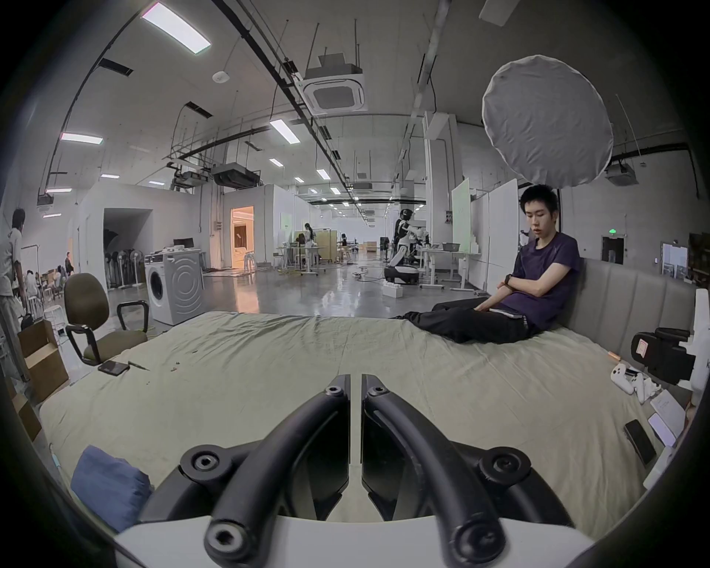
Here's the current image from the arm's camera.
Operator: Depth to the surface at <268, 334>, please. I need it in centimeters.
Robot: roughly 81.3 centimeters
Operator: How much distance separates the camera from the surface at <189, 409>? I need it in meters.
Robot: roughly 0.343 meters
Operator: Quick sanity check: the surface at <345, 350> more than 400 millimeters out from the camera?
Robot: yes
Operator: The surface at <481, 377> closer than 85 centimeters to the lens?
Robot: yes
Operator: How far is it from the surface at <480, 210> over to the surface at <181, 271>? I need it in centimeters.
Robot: roughly 473.0 centimeters
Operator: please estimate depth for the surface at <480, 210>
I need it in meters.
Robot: roughly 3.301 meters
